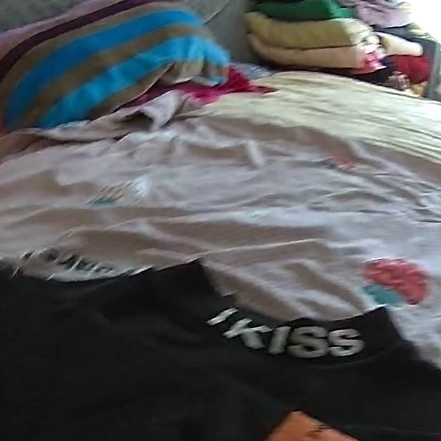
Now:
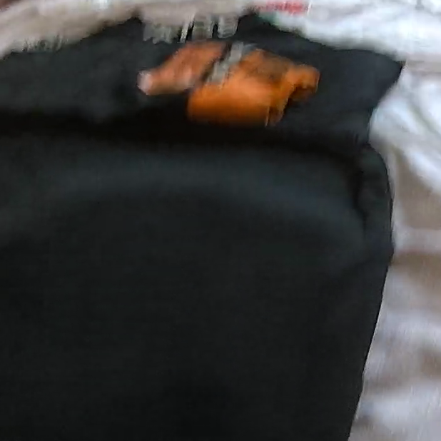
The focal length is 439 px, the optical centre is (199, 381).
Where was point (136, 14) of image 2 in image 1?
[198, 257]
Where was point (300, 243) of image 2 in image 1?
out of view
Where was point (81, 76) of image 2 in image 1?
[104, 438]
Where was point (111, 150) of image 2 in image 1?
out of view
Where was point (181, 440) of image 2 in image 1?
out of view
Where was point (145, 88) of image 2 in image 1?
out of view
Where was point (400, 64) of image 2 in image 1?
out of view
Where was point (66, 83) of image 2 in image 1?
out of view
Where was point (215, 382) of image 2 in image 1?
out of view
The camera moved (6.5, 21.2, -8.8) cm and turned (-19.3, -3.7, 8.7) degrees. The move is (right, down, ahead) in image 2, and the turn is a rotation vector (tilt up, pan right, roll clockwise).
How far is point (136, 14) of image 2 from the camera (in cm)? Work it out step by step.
Match in image 1: (198, 257)
Lens distortion: too large to triangulate
Depth: about 33.4 cm
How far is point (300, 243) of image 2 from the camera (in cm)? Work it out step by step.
Match in image 1: out of view, so can't triangulate
Depth: about 17.2 cm
